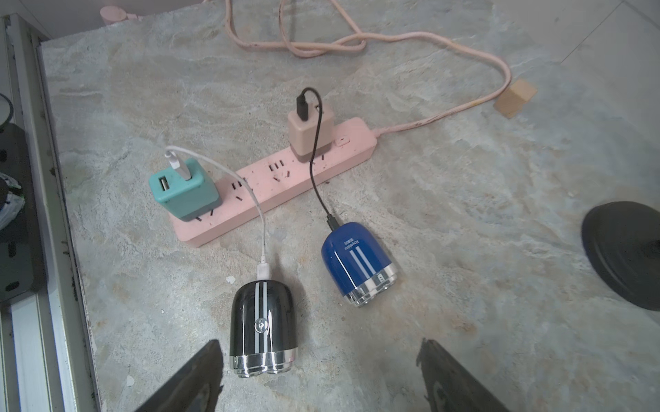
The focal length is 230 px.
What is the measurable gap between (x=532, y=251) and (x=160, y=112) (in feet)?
1.57

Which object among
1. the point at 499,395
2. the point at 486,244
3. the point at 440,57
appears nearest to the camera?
the point at 499,395

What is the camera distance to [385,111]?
322 millimetres

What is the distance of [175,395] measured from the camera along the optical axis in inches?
2.53

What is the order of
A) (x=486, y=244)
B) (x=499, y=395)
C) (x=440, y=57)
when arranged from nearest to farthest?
(x=499, y=395) → (x=486, y=244) → (x=440, y=57)

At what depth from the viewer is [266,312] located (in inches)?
7.17

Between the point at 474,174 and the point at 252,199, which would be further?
the point at 474,174

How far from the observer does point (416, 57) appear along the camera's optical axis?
363 millimetres

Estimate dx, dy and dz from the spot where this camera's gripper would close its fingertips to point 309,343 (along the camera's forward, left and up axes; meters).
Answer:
(0.122, 0.010, -0.059)

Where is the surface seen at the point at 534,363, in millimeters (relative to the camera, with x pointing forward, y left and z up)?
(220, -206, -129)

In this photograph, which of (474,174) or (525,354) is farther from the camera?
(474,174)

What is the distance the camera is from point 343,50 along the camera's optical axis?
350 mm

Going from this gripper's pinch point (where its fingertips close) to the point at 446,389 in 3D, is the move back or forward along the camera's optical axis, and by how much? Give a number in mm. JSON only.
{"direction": "back", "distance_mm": 21}

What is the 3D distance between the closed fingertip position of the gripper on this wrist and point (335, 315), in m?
0.14

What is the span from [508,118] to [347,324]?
347mm

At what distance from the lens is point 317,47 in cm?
34.8

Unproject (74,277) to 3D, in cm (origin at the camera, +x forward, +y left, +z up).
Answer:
(22.9, 24.4, -5.5)

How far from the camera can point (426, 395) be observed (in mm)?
207

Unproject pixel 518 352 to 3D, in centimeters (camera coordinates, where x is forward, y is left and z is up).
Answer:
(22.3, -19.3, -12.0)

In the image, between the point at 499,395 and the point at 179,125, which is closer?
the point at 499,395

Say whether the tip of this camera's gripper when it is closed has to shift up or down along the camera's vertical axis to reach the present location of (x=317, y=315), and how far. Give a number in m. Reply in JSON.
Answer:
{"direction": "down", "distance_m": 0.037}

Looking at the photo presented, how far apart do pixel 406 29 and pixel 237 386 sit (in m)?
0.52

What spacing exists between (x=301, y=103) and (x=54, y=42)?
42.4 centimetres

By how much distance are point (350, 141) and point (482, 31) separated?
346mm

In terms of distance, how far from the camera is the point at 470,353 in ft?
0.72

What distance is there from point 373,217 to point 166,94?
0.32 m

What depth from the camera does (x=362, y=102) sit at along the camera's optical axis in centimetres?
32.5
